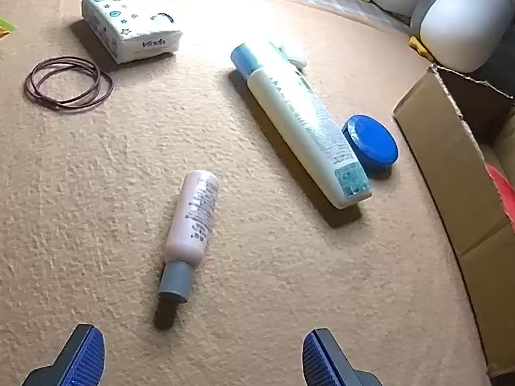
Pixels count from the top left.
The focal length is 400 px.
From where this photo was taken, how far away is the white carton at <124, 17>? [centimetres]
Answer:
25.5 cm.
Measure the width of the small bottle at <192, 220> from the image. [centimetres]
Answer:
2.0 cm.
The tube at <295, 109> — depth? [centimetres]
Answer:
25.5 cm.
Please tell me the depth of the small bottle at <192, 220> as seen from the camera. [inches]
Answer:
7.9 in.
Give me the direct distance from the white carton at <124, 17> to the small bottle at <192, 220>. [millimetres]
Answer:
167 mm.
